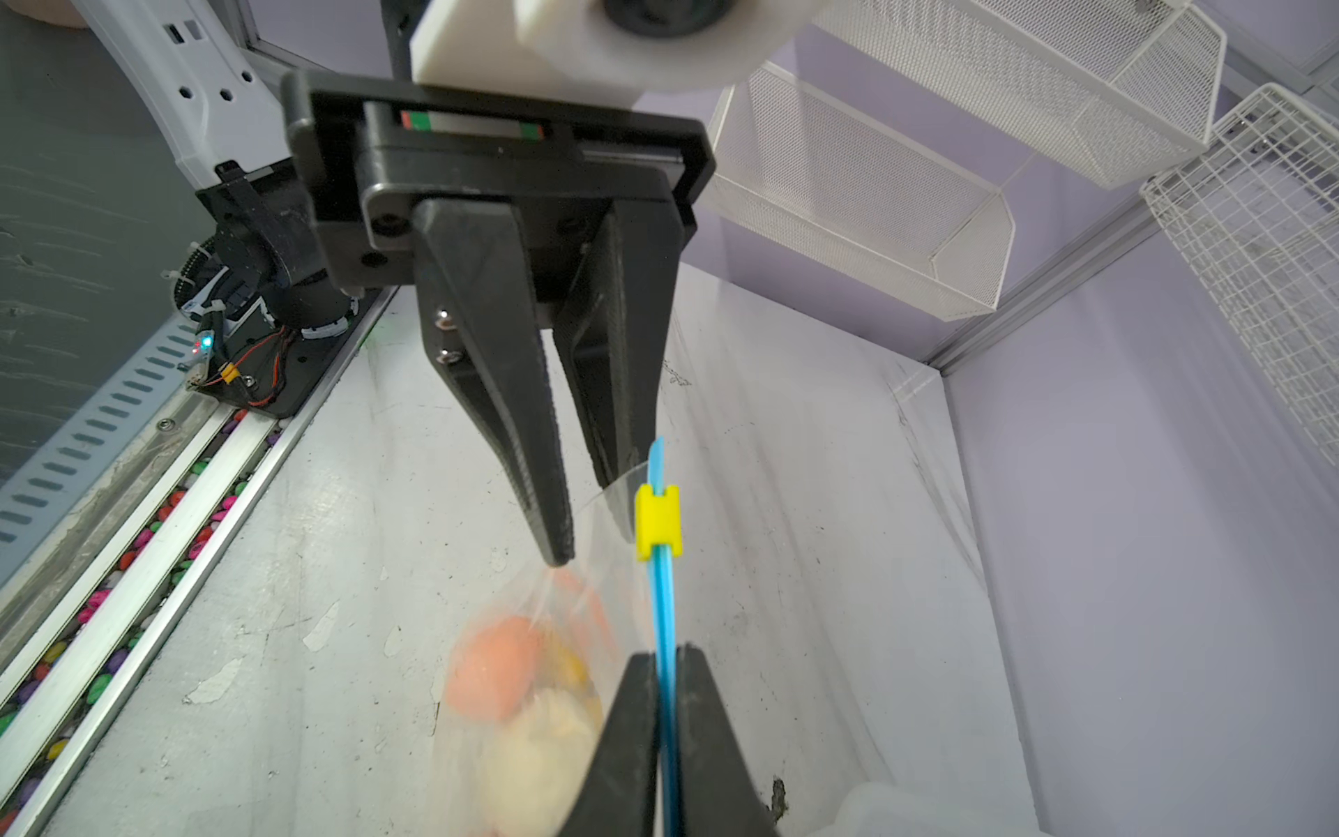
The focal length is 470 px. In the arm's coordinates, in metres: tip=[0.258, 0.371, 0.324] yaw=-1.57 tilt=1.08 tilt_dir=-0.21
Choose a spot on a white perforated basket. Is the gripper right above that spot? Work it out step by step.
White perforated basket: at (1090, 77)
Going straight down, the gripper lands at: (502, 714)
Error right in the picture ~ 0.291 m
Error up in the picture ~ 0.335 m
Picture right, in the arm's axes = (cos(yaw), sin(yaw)) = (cos(-1.57), sin(-1.57)) = (0.001, -1.000)
Picture up, in the arm's axes = (-sin(yaw), cos(yaw)) = (1.000, 0.001)
Move = error right * picture right + error up * picture up = 0.291 * (0.001, -1.000) + 0.335 * (1.000, 0.001) = (0.335, -0.291) m
Target = tip + move = (0.258, 0.371) + (0.335, -0.291) = (0.593, 0.080) m
Distance to move = sqrt(0.335**2 + (-0.291)**2) = 0.444 m
Lined up (within 0.02 m)? 0.444 >= 0.02, so no
